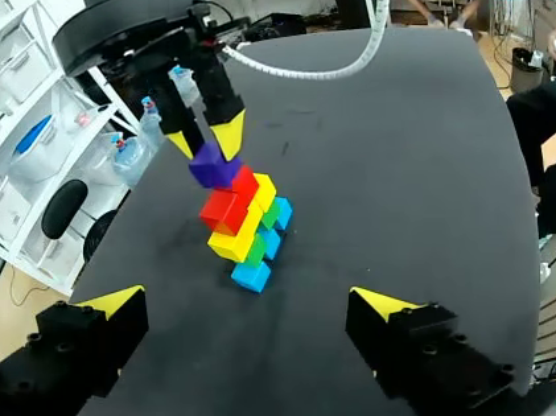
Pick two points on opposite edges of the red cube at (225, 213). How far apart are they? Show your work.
True size: about 3.9 cm
Endpoints: (206, 202), (241, 222)
Size in pixels = sqrt((241 - 206)^2 + (222 - 202)^2) = 40 px
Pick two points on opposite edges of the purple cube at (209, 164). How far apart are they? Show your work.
True size: about 3.7 cm
Endpoints: (196, 156), (231, 179)
Size in pixels = sqrt((231 - 196)^2 + (179 - 156)^2) = 42 px
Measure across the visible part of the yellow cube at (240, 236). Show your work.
True size: about 5.3 cm
Endpoints: (219, 254), (259, 221)
Size in pixels = sqrt((259 - 219)^2 + (254 - 221)^2) = 52 px
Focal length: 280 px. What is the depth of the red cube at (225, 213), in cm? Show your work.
Distance = focal length * true size / size in pixels = 280 * 3.9 / 40 = 27.3 cm
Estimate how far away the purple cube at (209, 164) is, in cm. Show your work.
Distance = focal length * true size / size in pixels = 280 * 3.7 / 42 = 24.7 cm
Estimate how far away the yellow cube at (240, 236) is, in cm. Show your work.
Distance = focal length * true size / size in pixels = 280 * 5.3 / 52 = 28.5 cm
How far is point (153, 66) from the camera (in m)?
0.19
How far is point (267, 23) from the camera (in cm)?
257.1
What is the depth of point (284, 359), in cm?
25.0
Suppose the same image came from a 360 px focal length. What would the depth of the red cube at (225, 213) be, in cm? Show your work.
Distance = focal length * true size / size in pixels = 360 * 3.9 / 40 = 35.1 cm
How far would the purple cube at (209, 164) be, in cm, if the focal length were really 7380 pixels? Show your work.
Distance = focal length * true size / size in pixels = 7380 * 3.7 / 42 = 650.1 cm
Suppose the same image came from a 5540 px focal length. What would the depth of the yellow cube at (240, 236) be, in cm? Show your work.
Distance = focal length * true size / size in pixels = 5540 * 5.3 / 52 = 564.7 cm
